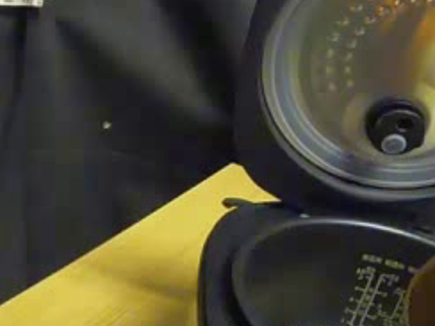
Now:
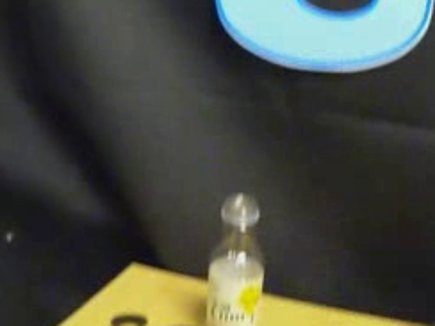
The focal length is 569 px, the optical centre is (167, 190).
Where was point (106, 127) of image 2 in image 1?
[237, 33]
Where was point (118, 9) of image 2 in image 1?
out of view
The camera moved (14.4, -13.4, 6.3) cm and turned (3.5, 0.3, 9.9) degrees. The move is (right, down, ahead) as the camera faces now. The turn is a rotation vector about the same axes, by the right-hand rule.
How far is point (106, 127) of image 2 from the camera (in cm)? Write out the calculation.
Match in image 1: (237, 33)
Lens distortion: too large to triangulate
Depth ≈ 78.9 cm
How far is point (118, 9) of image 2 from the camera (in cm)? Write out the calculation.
Match in image 1: out of view, so can't triangulate
Depth ≈ 74.7 cm
